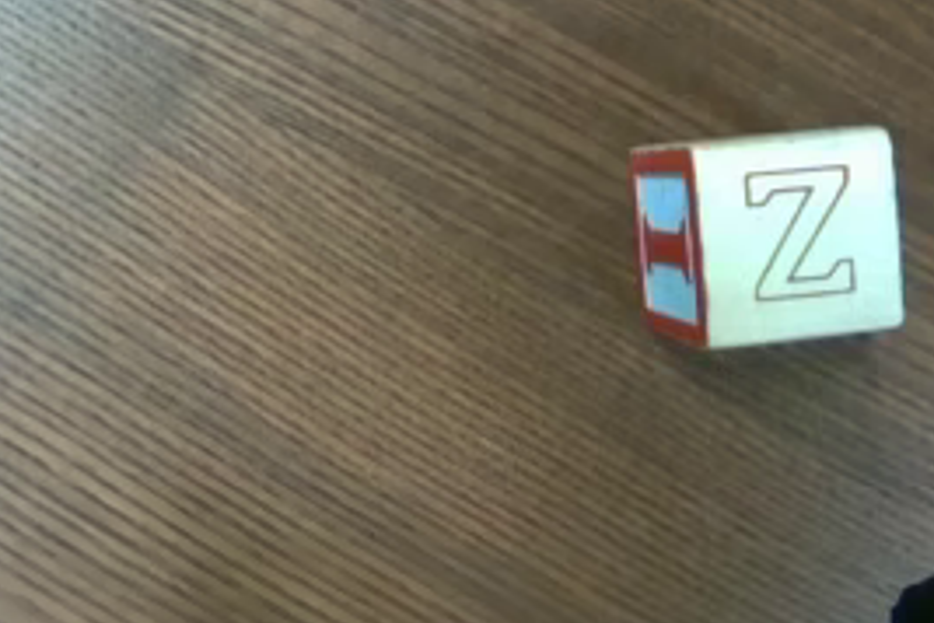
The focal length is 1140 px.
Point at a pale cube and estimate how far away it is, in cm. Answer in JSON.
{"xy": [767, 208], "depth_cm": 16.3}
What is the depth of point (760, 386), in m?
0.196
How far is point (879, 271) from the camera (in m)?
0.165
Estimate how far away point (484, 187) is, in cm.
19.1
